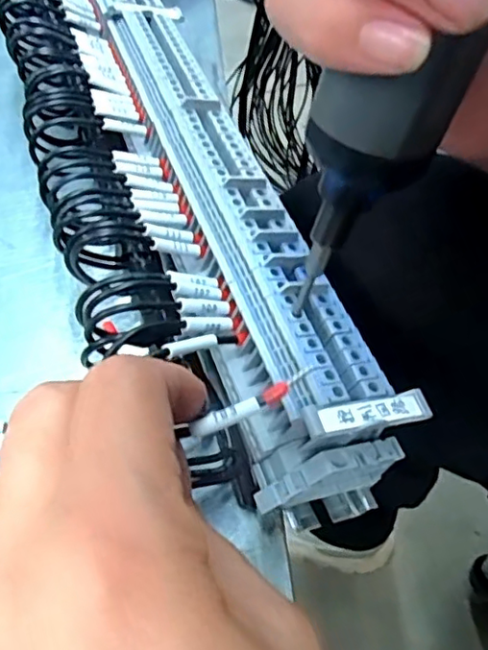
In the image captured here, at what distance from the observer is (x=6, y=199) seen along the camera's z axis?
11.96 inches

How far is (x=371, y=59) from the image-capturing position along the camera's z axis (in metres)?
0.125

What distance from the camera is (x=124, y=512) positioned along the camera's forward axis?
10.5 cm

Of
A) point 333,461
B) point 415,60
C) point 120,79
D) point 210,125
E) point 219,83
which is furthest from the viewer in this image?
point 219,83

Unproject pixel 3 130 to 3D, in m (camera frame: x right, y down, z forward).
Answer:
(-0.139, -0.113, 0.333)

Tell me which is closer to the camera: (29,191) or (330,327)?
(330,327)

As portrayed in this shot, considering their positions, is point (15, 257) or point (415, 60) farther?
point (15, 257)

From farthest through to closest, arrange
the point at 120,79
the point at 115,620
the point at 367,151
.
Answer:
the point at 120,79 > the point at 367,151 > the point at 115,620

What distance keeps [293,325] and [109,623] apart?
124 mm

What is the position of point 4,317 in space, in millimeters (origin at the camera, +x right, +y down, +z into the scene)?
(-106, -4, 257)

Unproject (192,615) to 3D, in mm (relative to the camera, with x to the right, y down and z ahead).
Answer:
(-9, 48, 99)

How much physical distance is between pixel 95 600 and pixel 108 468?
0.075 feet

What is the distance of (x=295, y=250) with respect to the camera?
0.756 ft

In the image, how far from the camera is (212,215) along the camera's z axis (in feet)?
0.783

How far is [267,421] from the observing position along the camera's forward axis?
0.691 feet

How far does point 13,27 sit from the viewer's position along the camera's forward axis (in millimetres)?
303

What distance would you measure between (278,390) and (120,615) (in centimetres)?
8.9

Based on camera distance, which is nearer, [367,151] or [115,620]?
[115,620]

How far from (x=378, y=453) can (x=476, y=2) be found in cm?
13.5

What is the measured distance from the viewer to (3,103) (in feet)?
1.146

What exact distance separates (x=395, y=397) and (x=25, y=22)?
26.8 centimetres

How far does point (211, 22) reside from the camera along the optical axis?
1.391ft

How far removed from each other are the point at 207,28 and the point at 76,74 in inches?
6.54
